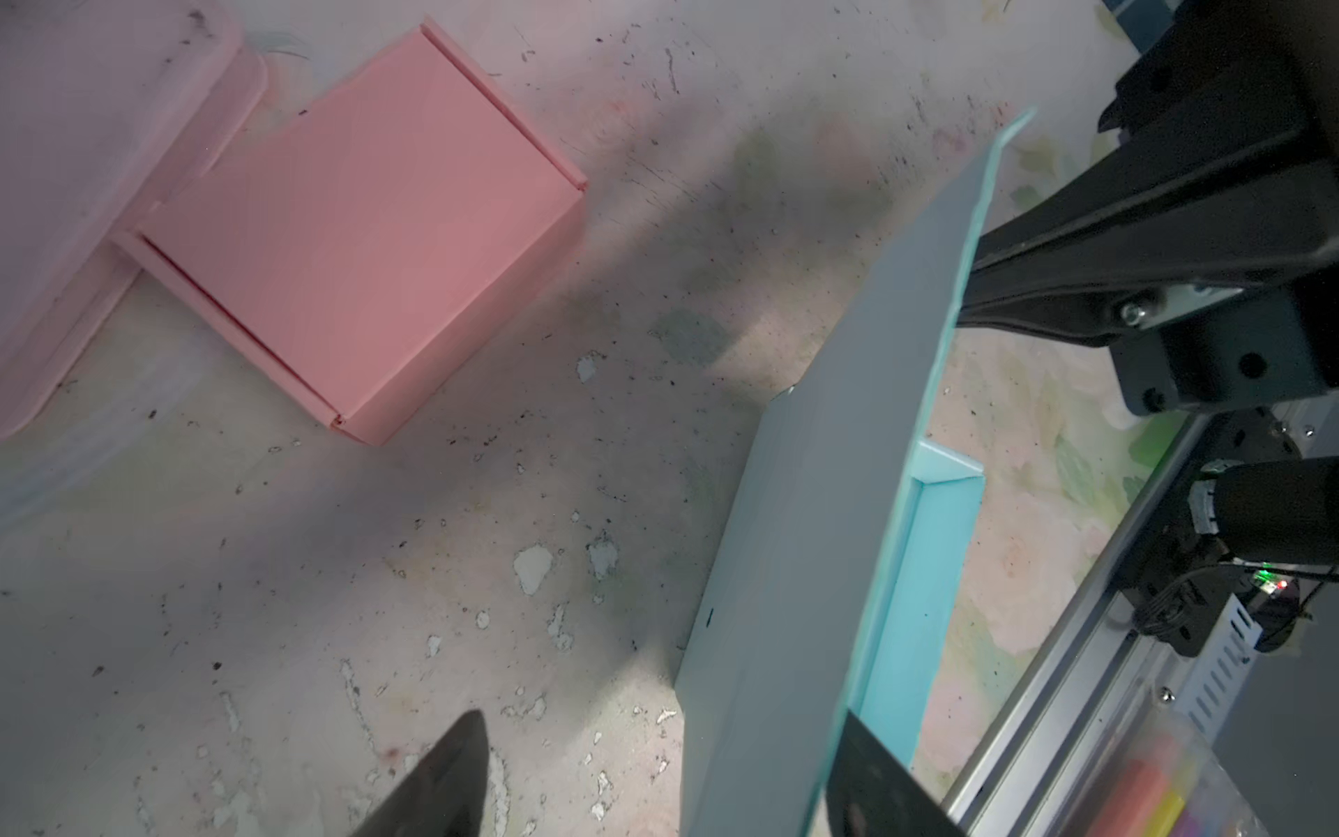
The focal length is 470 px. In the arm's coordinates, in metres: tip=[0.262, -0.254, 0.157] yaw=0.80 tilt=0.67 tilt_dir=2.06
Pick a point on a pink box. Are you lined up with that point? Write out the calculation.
Pink box: pixel (360, 245)
Spot straight below the gripper: (578, 617)
Gap right in the picture ≈ -0.097 m
Gap up in the picture ≈ 0.150 m
Picture right, in the arm's axes = (cos(yaw), sin(yaw)) = (cos(0.80), sin(0.80)) = (0.697, 0.717)
Picture up, in the arm's axes = (-sin(yaw), cos(yaw)) = (-0.717, 0.697)
Move = gap right × picture right + gap up × picture up = -0.097 × (0.697, 0.717) + 0.150 × (-0.717, 0.697) = (-0.175, 0.035) m
Goal = tip + move = (0.262, -0.254) + (-0.175, 0.035) = (0.087, -0.219) m
Length of the move = √((-0.175)² + 0.035²) = 0.178 m
Lined up (within 0.02 m)? 0.178 ≥ 0.02, so no
